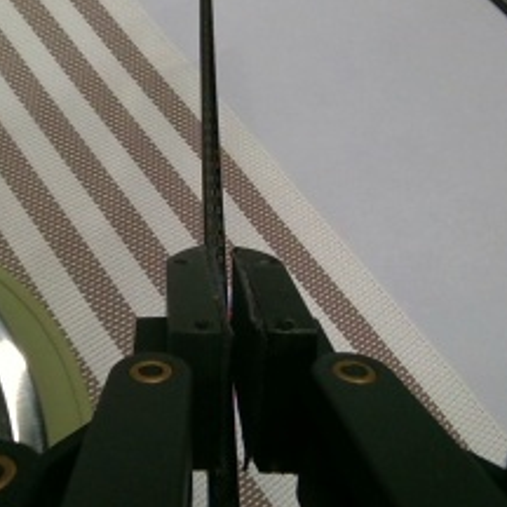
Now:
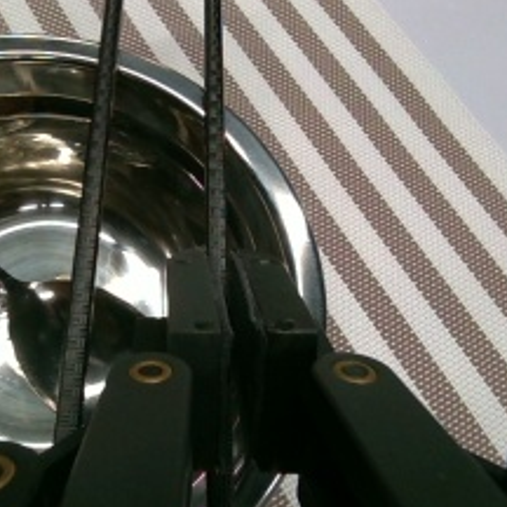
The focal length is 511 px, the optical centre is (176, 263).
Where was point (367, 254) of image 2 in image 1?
hidden
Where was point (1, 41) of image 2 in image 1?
out of view
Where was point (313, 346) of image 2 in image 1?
on the gripper
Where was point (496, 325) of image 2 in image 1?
hidden
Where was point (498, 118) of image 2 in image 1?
[332, 197]
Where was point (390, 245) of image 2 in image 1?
hidden
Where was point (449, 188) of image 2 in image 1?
hidden
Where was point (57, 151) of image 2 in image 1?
out of view
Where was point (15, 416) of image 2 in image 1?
out of view
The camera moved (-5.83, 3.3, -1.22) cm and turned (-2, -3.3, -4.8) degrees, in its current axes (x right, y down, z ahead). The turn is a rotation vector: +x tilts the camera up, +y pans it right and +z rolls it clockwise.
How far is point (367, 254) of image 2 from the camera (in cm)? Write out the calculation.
In image 1: hidden, so can't triangulate
Depth by eye ≈ 18.2 cm
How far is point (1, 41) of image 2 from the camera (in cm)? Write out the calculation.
In image 1: out of view, so can't triangulate
Depth by eye ≈ 13.4 cm
